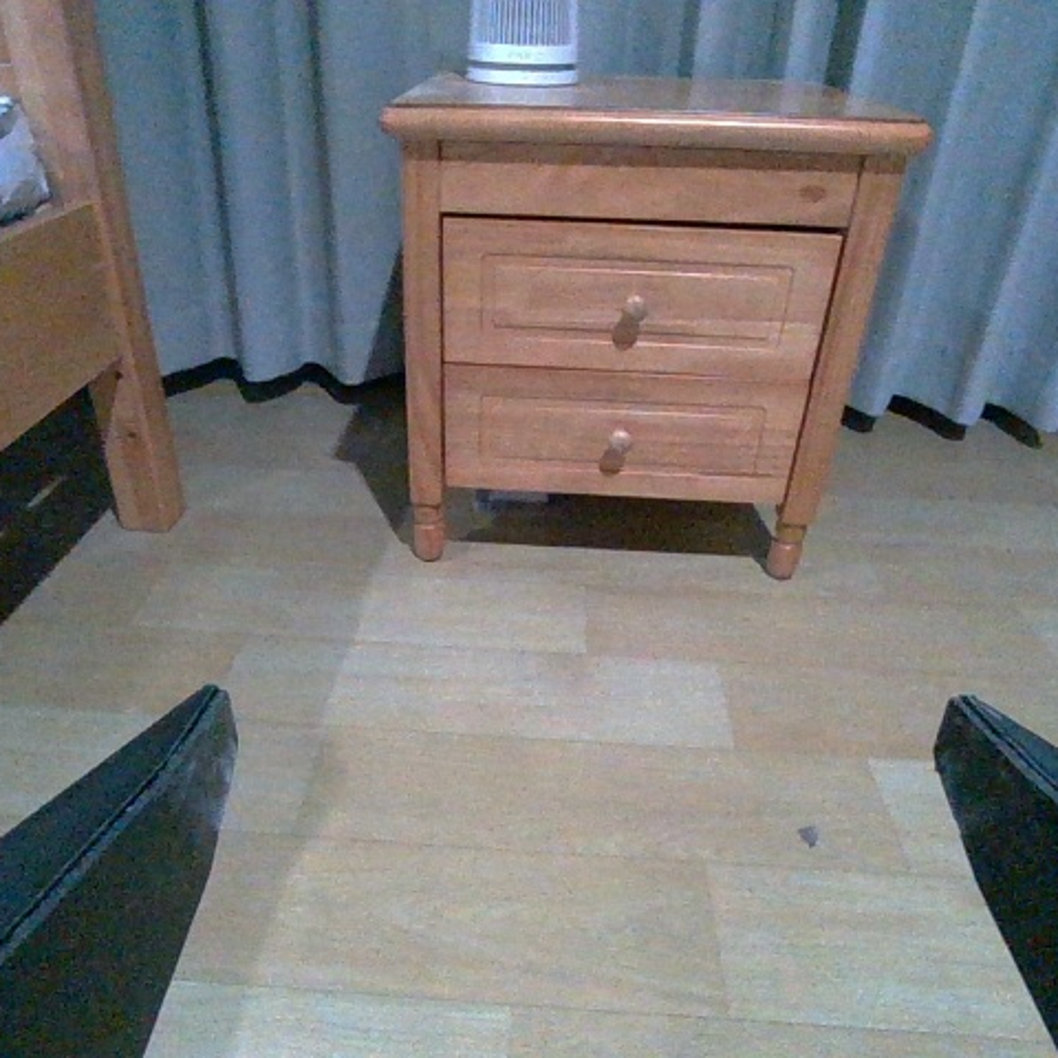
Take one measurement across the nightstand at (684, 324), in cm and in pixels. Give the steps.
Physical size ~ 43.2 cm
Opposite edges: (407, 309), (860, 335)
Size in the image = sqrt((860 - 407)**2 + (335 - 309)**2) = 454 px
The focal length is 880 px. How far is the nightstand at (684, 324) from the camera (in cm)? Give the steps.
Distance = focal length * physical size / size in the image = 880 * 43.2 / 454 = 83.7 cm
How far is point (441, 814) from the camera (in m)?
0.718
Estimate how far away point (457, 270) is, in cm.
83.5
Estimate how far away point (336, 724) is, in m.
0.805
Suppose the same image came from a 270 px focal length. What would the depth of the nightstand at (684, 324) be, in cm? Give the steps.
Distance = focal length * physical size / size in the image = 270 * 43.2 / 454 = 25.7 cm
